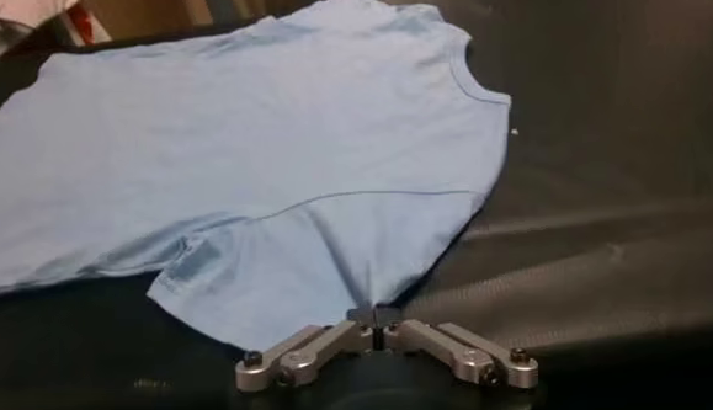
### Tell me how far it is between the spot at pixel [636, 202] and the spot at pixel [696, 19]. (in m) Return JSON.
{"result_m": 0.350}

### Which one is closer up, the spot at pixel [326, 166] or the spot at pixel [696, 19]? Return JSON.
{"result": "spot at pixel [326, 166]"}

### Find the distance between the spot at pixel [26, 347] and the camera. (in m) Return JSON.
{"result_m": 0.270}

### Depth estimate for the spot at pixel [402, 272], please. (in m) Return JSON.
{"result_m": 0.266}

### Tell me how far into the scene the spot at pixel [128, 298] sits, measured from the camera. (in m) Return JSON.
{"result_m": 0.288}

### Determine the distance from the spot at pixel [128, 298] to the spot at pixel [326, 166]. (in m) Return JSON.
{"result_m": 0.186}

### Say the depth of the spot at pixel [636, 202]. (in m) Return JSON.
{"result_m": 0.301}

